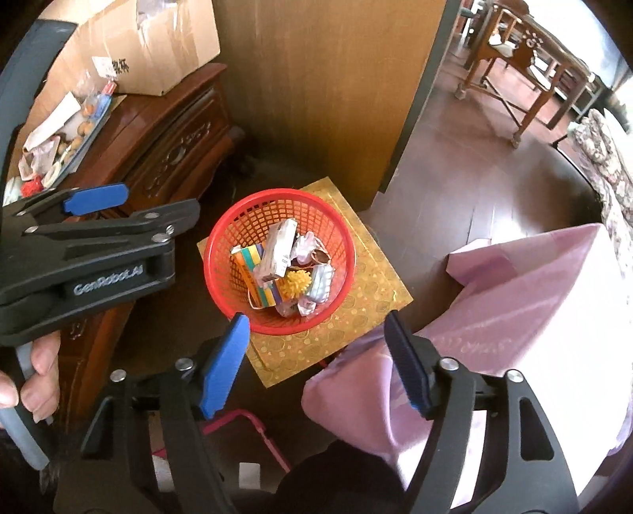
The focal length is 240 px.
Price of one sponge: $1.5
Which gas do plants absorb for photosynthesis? Carbon dioxide
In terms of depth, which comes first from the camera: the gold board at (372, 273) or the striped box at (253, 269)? The striped box.
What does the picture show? A gripper's view of a room with a round red basket of small items on a yellow surface, beside a dark wooden cabinet and a pink cloth.
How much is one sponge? One sponge costs $1.5.
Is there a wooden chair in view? Yes, there is a wooden chair in the background.
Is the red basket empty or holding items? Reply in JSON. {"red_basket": "holding items"}
